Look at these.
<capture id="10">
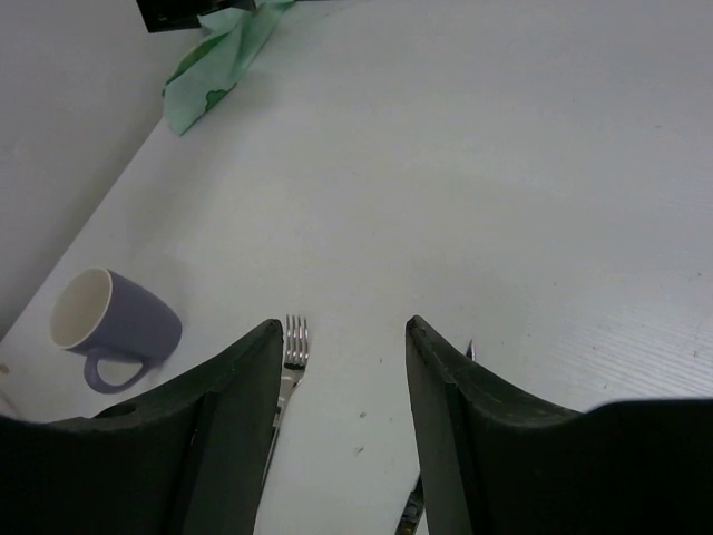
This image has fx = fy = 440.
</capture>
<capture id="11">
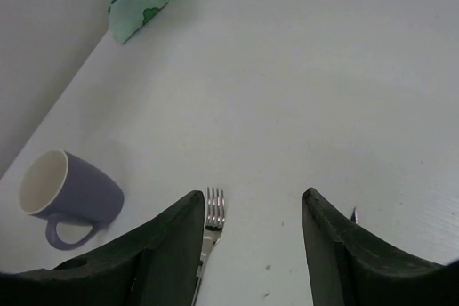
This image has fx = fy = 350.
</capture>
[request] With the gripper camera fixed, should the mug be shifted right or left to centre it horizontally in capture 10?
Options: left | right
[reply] right
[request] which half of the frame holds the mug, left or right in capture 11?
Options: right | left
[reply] left
